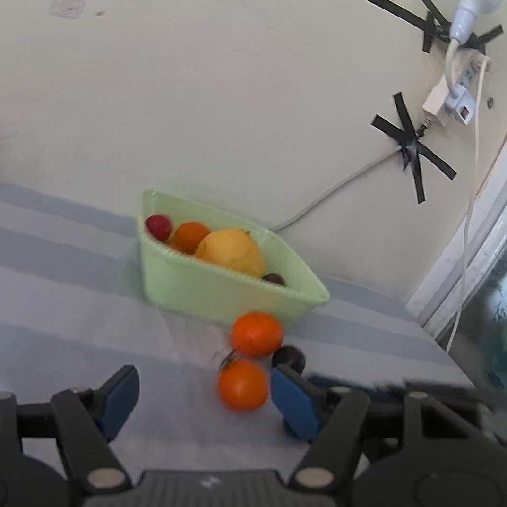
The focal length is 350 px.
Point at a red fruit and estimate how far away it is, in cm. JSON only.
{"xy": [163, 229], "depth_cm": 28.5}
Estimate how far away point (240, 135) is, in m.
0.384
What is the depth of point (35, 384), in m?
0.160
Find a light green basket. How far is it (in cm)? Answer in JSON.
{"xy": [178, 282], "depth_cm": 24.6}
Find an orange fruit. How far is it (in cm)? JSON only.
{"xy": [244, 382], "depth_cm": 19.7}
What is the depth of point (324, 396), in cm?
10.5
